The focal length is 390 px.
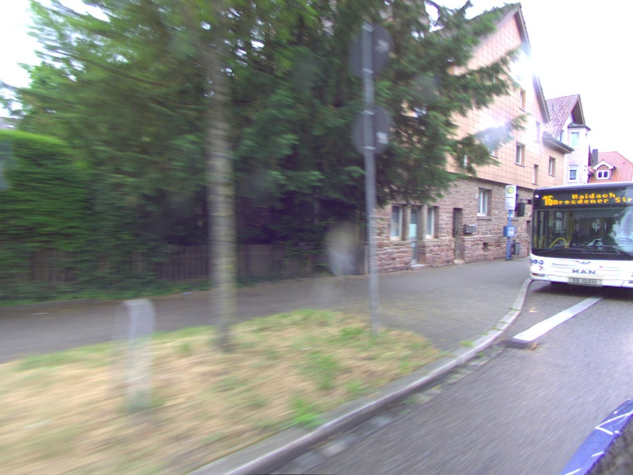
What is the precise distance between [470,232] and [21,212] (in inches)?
621

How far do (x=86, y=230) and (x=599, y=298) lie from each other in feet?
36.6

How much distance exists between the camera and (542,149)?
23.4 m

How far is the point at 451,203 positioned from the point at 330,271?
7.51 m

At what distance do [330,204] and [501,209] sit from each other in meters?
12.4

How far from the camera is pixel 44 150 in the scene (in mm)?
5541

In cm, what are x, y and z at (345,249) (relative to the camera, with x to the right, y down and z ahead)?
(83, 34, 1138)

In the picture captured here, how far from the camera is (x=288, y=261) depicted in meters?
9.24

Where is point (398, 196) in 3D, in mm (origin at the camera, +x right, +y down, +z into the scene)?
(1814, -885, 8895)

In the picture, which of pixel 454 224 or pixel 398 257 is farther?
pixel 454 224

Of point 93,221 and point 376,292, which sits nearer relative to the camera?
point 93,221

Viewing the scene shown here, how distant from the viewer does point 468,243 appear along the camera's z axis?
1667cm

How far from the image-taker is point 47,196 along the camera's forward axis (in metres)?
5.54

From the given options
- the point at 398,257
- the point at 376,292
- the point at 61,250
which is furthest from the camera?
the point at 398,257

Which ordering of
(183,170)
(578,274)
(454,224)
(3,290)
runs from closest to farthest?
(3,290), (183,170), (578,274), (454,224)

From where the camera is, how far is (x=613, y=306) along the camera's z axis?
8687mm

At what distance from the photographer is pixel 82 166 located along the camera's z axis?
6848 mm

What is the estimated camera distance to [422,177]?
27.1ft

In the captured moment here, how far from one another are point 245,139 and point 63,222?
9.77 feet

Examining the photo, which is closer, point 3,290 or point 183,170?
point 3,290

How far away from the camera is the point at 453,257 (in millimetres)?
15700

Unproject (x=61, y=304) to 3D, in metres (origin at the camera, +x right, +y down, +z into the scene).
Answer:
(-3.74, 0.95, 5.56)

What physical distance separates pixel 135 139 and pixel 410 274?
886 centimetres
